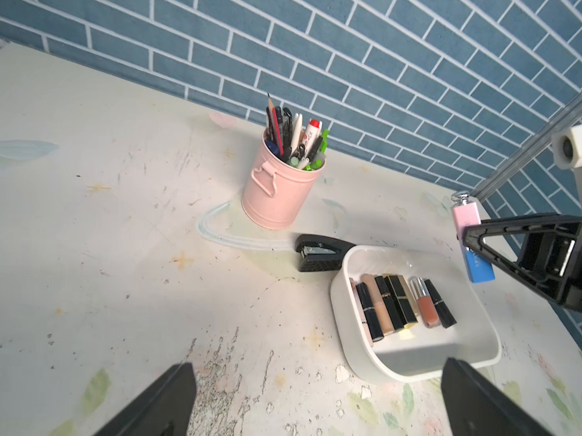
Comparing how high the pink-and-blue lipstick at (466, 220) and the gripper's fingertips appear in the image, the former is higher.
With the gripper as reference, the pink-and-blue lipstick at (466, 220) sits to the right.
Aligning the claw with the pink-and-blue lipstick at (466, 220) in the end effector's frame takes 5.2 inches right and 0.9 inches down.
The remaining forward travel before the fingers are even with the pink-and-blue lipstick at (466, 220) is 5.8 inches.
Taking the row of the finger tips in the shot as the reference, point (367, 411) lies below it.
